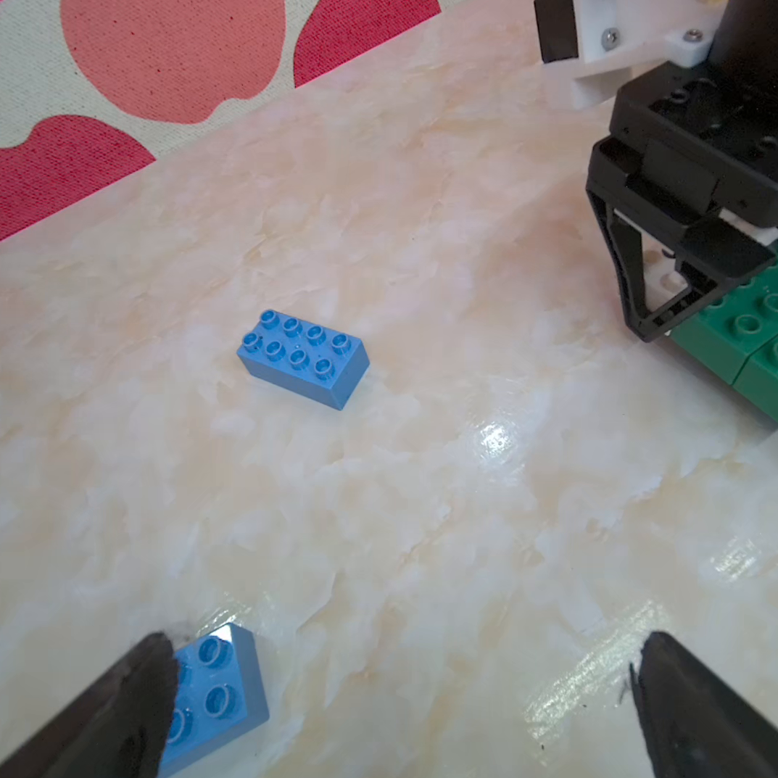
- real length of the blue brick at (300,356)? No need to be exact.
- 67 millimetres.
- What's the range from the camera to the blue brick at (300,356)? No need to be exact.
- 250 millimetres.
